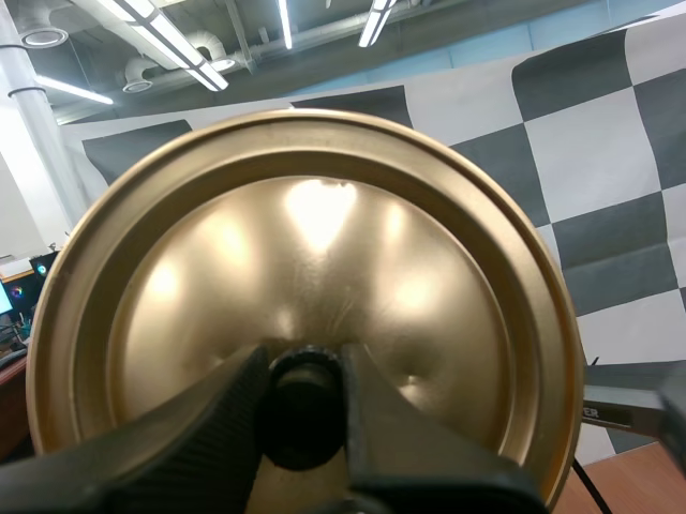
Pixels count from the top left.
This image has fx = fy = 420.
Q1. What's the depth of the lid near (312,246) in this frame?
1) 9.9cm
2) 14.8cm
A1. 2)

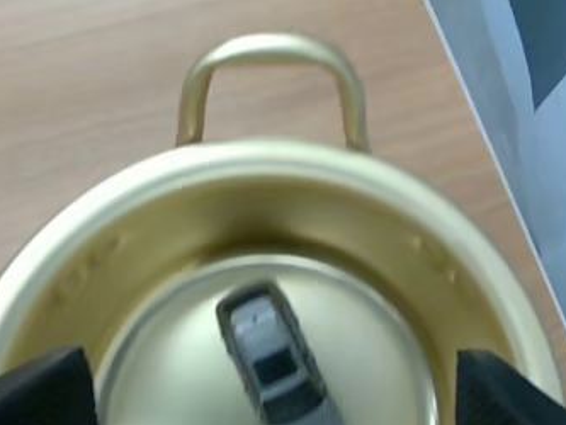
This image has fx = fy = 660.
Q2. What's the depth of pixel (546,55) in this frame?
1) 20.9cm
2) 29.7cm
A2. 2)

